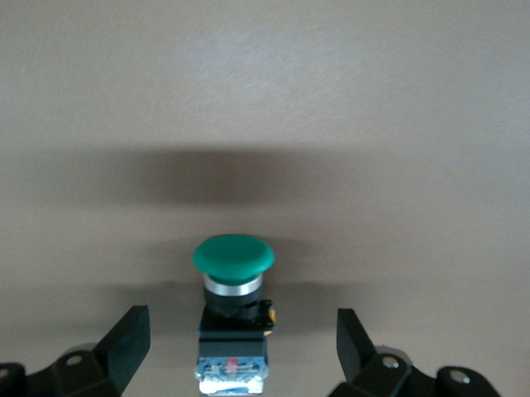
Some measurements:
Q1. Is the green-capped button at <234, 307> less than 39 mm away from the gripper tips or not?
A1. yes

